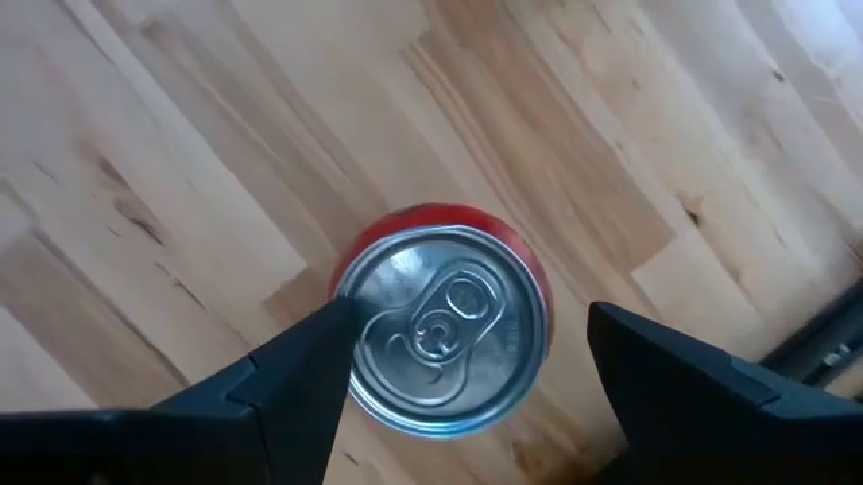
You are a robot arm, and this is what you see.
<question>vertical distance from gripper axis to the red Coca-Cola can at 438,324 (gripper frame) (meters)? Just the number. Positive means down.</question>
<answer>+0.002</answer>
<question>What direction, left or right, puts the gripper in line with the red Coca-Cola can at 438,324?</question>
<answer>left</answer>
